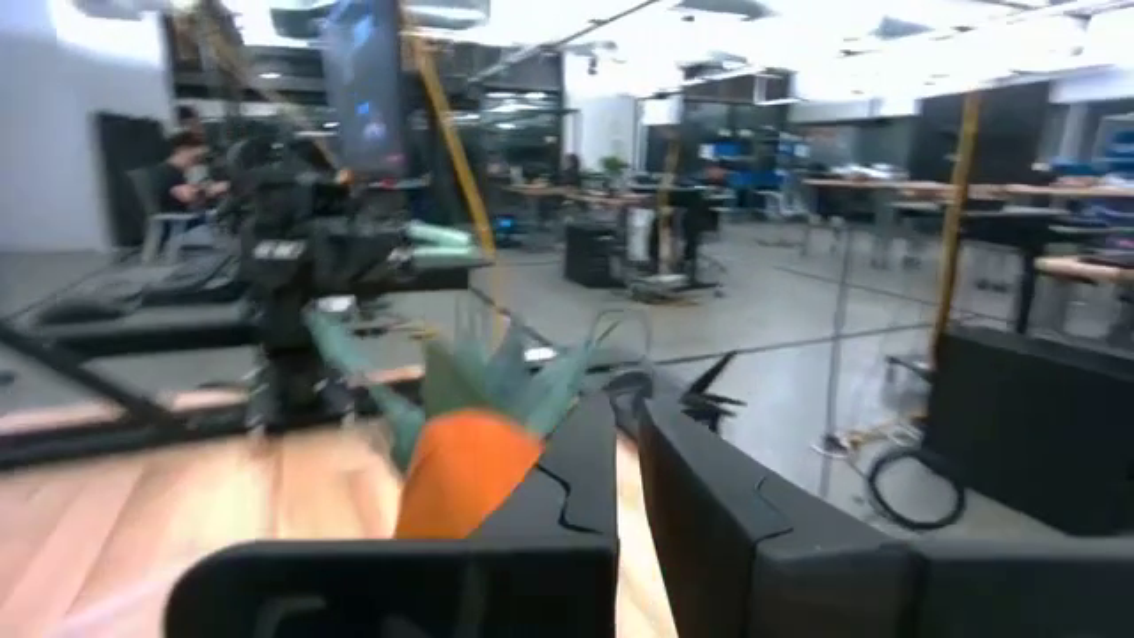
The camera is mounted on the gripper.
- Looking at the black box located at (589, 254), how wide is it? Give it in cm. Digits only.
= 39.7
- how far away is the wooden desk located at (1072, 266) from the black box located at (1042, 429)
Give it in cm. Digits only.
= 93.4
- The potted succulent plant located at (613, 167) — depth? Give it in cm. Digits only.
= 513.4
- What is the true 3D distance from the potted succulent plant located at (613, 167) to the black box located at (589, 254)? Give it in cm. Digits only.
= 107.7
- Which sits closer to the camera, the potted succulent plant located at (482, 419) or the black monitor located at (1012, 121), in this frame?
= potted succulent plant
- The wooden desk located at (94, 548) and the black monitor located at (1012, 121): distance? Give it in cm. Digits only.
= 306.7
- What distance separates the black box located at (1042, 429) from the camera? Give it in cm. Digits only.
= 180.0
